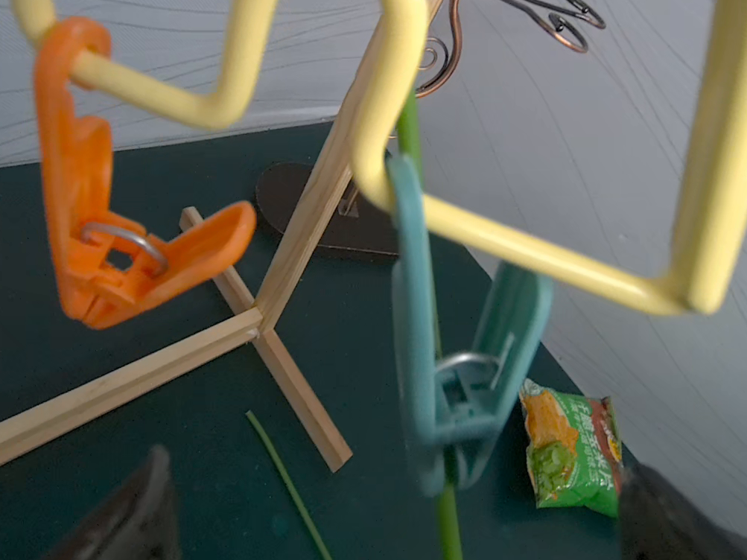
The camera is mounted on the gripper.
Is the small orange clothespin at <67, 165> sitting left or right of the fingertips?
left

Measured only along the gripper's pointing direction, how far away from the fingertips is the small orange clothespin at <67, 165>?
0.8 in

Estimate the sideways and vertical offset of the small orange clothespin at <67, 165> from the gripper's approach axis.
left by 2.4 in, then up by 2.1 in

